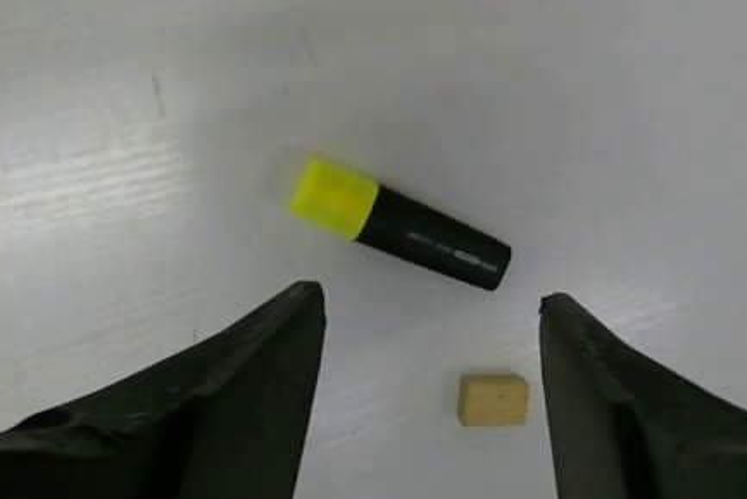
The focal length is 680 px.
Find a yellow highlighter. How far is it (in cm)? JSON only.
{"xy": [335, 194], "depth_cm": 28.7}
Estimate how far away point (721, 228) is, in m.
0.368
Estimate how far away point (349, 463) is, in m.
0.324
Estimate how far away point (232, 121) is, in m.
0.286
